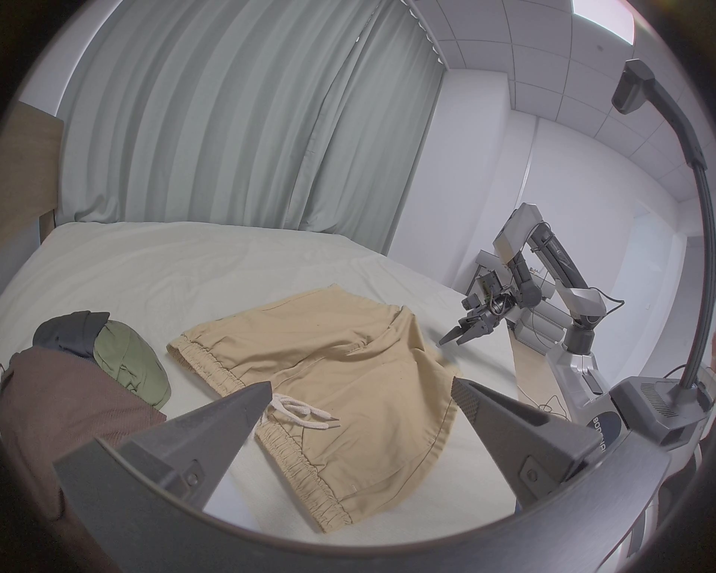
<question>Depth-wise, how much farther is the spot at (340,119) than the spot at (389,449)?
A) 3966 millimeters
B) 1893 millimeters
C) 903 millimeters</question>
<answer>C</answer>
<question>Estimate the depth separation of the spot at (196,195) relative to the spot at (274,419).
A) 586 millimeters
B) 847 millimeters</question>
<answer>A</answer>
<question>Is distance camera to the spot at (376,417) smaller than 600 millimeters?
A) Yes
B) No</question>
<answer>A</answer>
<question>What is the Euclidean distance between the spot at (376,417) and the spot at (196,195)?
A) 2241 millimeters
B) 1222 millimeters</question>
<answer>B</answer>
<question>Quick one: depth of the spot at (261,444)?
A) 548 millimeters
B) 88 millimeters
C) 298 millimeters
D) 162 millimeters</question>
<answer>D</answer>
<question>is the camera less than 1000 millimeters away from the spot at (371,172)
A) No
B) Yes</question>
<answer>A</answer>
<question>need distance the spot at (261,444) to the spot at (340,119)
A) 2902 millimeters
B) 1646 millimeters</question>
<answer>B</answer>
